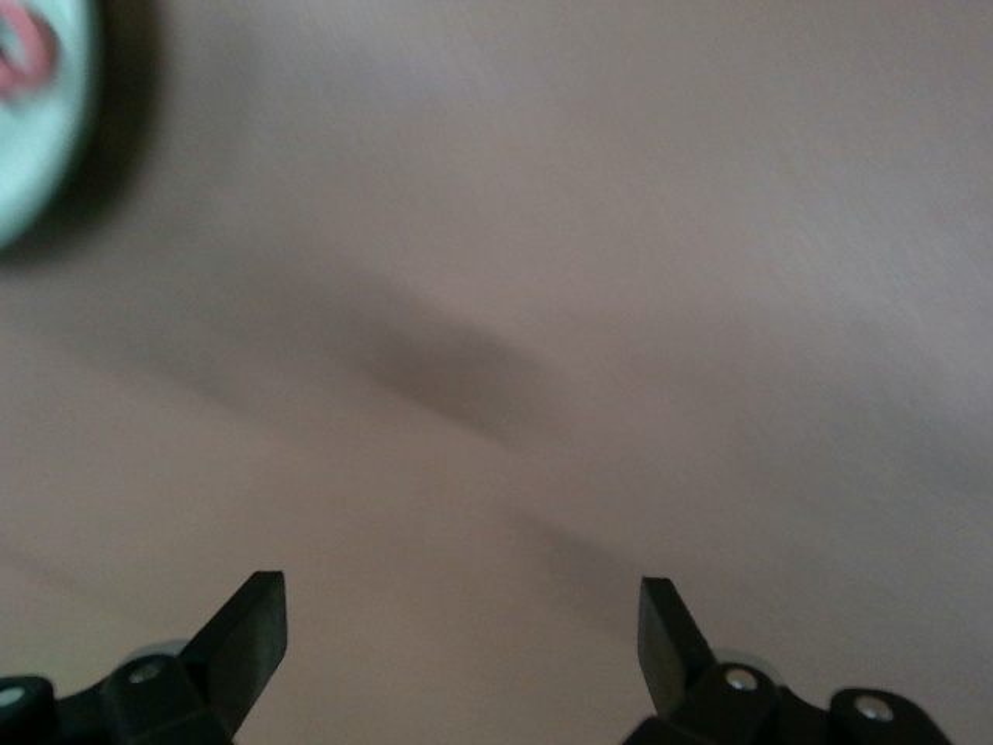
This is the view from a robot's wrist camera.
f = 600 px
<question>In the gripper frame, what is the left/right and up/down move toward the green plate at (x=33, y=124)? Round it.</question>
<answer>6 inches to the left; 6 inches up</answer>
<question>From the fingertips, how far forward (along the gripper axis) is the green plate at (x=33, y=124)? Round it.</question>
<answer>3 inches</answer>
